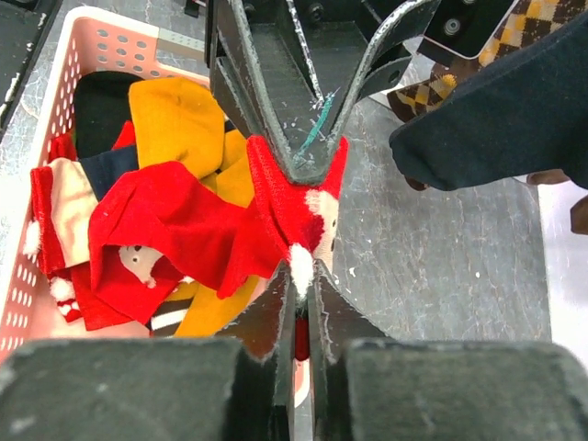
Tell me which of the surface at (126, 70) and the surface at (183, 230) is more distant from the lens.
The surface at (126, 70).
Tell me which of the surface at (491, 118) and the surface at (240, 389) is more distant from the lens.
The surface at (491, 118).
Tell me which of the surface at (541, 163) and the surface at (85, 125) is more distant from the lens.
The surface at (85, 125).
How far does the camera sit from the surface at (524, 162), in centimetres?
27.8 cm.
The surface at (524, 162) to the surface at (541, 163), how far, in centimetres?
1.2 cm.
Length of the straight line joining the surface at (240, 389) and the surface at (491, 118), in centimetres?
27.1 cm.
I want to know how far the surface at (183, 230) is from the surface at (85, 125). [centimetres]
13.6 cm.
